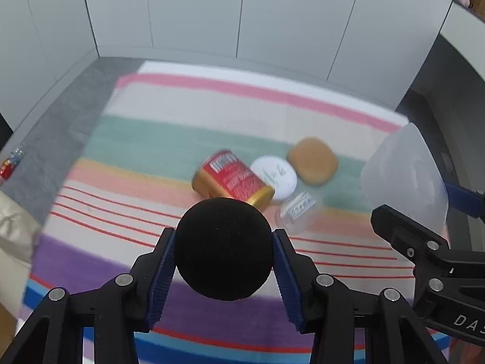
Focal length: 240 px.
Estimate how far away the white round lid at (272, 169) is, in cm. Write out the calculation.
Actual size ≈ 5.7 cm
Opposite edges: (262, 155), (291, 196)
Size in the image = sqrt((291 - 262)^2 + (196 - 155)^2) = 50 px
Depth = focal length * actual size / size in the image = 240 * 5.7 / 50 = 27.4 cm
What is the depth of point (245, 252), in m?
0.109
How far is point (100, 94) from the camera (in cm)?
103.9
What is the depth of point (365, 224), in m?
0.248
